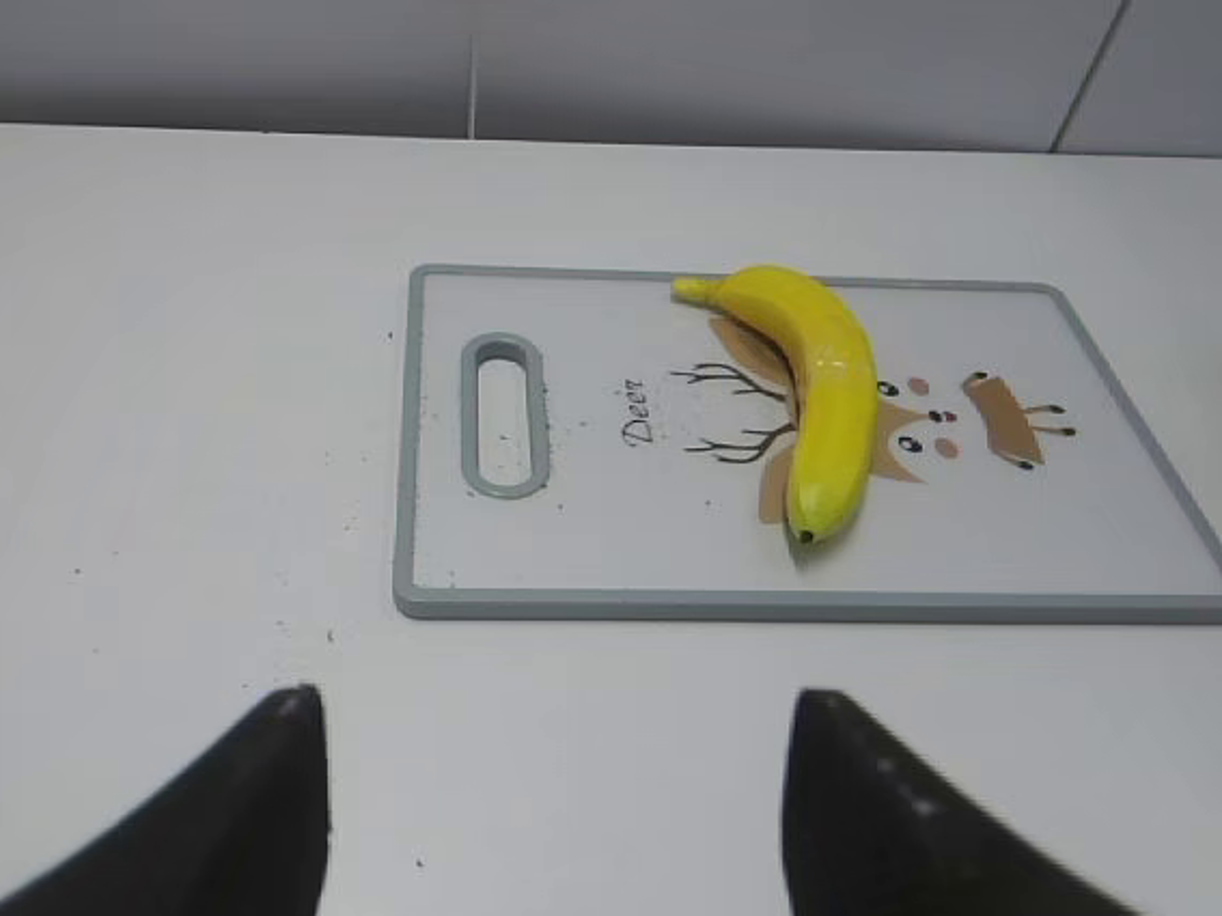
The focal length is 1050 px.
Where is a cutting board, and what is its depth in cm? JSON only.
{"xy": [490, 587], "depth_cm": 42.7}
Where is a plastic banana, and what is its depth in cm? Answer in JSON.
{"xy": [817, 401], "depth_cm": 47.2}
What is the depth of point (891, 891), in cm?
9.1
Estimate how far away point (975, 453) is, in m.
0.497
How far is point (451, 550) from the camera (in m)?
0.438
